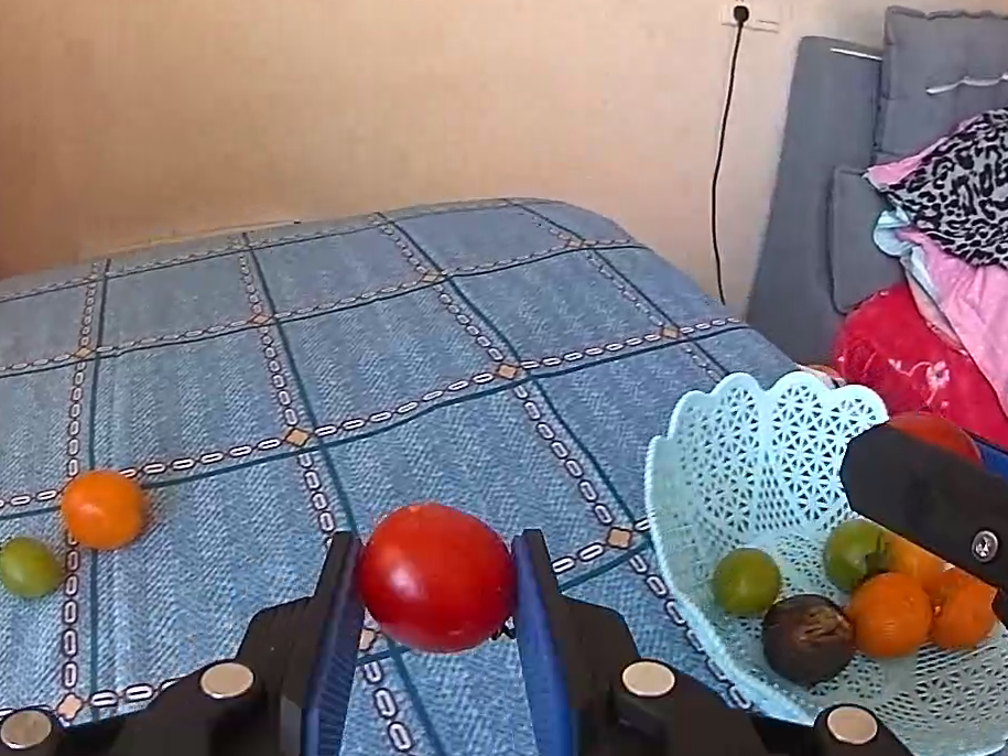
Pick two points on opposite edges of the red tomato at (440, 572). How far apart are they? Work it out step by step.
Physical size ≈ 2.5 cm
Edges: (415, 648), (461, 510)
Size in the image = sqrt((461 - 415)^2 + (648 - 510)^2) = 145 px
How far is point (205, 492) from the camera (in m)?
0.327
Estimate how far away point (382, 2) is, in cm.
102.1
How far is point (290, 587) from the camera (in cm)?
28.2
